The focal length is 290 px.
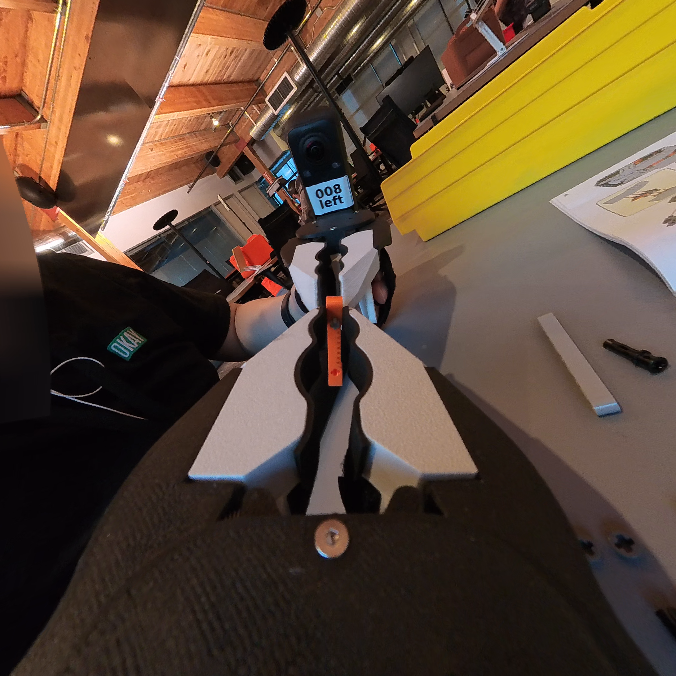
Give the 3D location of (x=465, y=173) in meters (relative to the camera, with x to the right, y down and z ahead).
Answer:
(0.149, -0.191, 0.336)

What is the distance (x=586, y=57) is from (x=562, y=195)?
0.112 m

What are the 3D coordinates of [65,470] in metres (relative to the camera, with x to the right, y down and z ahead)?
(-0.217, 0.106, 0.232)

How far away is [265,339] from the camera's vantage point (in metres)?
0.419

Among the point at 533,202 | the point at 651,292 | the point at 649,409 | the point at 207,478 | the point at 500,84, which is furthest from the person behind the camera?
the point at 500,84

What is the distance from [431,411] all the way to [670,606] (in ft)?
0.276

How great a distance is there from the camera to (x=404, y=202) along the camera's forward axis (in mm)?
378

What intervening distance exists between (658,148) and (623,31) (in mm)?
101

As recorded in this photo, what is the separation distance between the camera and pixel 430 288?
304 mm

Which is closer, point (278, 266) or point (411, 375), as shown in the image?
point (411, 375)

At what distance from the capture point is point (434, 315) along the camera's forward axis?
261 millimetres

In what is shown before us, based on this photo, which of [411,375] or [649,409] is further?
[649,409]

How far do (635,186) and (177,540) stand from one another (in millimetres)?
326

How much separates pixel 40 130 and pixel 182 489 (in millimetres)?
5029

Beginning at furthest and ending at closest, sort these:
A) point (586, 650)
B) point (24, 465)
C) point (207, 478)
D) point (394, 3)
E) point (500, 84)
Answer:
1. point (394, 3)
2. point (500, 84)
3. point (24, 465)
4. point (207, 478)
5. point (586, 650)

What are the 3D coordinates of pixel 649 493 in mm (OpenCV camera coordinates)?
(104, 52, 98)

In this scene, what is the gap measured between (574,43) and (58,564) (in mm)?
575

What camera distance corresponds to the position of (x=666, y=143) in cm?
22.5

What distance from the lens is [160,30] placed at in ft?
8.102

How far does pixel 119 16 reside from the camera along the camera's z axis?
2436 mm

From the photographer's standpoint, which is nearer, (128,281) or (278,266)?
(128,281)

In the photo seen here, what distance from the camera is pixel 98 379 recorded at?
10.96 inches

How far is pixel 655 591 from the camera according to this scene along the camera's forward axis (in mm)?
83
